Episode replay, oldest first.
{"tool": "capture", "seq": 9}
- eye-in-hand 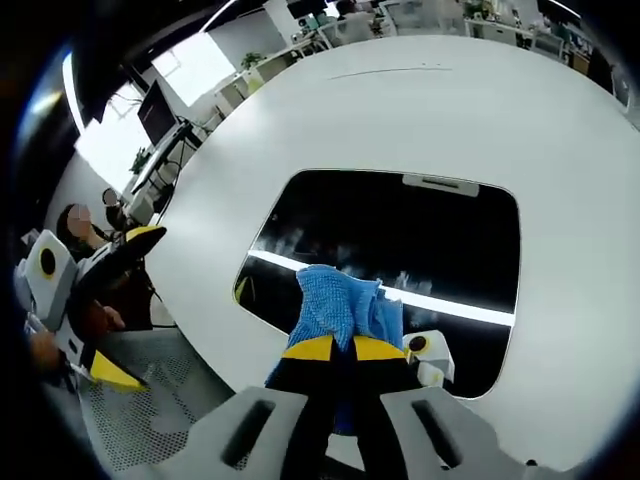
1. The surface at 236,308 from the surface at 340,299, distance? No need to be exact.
127 mm
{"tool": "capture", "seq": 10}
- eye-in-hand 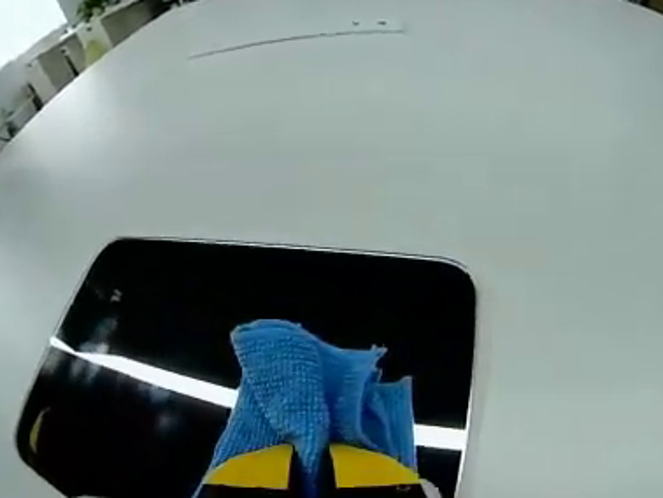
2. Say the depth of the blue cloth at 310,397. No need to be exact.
105 mm
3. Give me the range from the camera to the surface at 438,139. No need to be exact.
238 mm
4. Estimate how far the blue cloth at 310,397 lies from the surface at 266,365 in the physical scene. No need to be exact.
19 mm
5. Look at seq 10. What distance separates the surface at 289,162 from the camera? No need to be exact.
245 mm
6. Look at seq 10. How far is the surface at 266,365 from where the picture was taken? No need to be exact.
114 mm
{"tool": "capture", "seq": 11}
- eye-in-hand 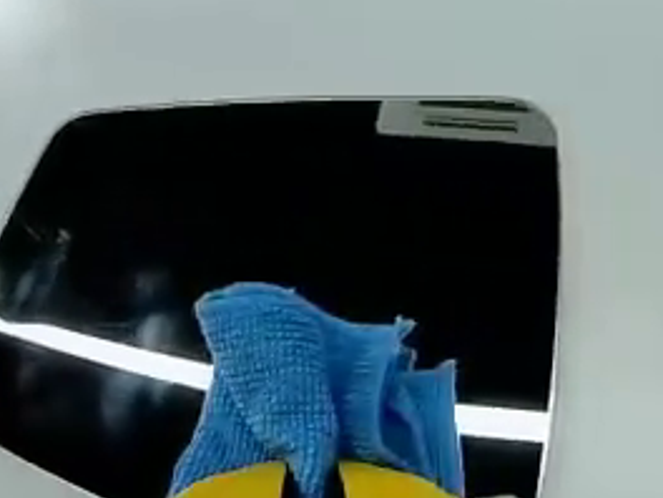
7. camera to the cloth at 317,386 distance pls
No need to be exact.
111 mm
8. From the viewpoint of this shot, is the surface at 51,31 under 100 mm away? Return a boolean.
false
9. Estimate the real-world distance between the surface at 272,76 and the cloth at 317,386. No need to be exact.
158 mm
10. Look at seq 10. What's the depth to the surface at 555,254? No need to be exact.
166 mm
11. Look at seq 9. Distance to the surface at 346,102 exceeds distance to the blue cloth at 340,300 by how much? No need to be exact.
191 mm
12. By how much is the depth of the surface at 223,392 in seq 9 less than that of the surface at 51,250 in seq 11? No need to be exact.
56 mm
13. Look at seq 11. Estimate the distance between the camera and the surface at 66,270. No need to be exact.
192 mm
